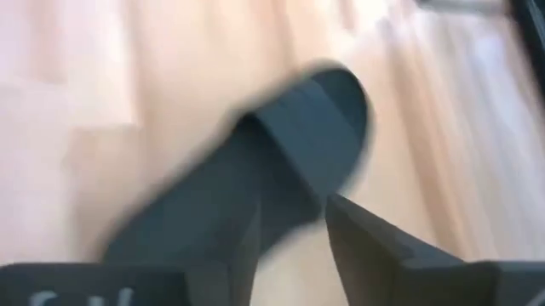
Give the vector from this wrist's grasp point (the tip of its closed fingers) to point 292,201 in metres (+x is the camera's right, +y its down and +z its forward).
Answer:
(0.005, 0.014, 0.088)

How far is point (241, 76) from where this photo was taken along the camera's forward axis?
0.233m

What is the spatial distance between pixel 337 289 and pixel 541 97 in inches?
16.55

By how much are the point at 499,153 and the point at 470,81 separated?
3.80 inches

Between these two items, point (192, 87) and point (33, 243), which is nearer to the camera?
point (33, 243)

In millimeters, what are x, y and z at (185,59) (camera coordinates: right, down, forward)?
(-68, -76, 218)

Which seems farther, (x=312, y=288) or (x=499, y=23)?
(x=499, y=23)

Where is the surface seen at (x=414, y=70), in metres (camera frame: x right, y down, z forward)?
(0.163, -0.097, 0.312)

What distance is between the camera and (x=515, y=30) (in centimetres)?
40.6

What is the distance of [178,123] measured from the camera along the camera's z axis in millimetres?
206

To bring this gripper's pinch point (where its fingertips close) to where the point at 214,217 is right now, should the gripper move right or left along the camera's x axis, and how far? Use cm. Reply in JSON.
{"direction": "left", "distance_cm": 4.8}

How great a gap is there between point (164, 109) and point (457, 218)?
308mm

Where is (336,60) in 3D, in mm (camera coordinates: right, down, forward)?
(65, -94, 273)

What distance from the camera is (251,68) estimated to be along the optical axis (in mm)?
237

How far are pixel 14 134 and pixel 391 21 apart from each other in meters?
0.360

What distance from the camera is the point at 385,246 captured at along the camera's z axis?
0.065m

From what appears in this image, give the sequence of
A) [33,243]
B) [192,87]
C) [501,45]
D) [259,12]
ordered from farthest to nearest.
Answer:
[501,45] → [259,12] → [192,87] → [33,243]

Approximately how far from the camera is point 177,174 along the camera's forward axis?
0.652 feet

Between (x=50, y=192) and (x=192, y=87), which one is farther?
(x=192, y=87)

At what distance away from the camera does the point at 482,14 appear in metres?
0.386

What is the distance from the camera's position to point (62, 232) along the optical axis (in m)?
0.168

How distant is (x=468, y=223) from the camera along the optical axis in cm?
29.6

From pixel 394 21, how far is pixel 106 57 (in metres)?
0.299

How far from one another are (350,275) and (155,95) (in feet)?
0.598

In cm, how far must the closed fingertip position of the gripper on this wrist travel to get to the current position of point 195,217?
9.5

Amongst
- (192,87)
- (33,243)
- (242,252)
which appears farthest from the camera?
(192,87)

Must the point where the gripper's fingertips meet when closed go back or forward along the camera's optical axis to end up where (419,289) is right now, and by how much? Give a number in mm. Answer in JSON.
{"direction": "back", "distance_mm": 57}
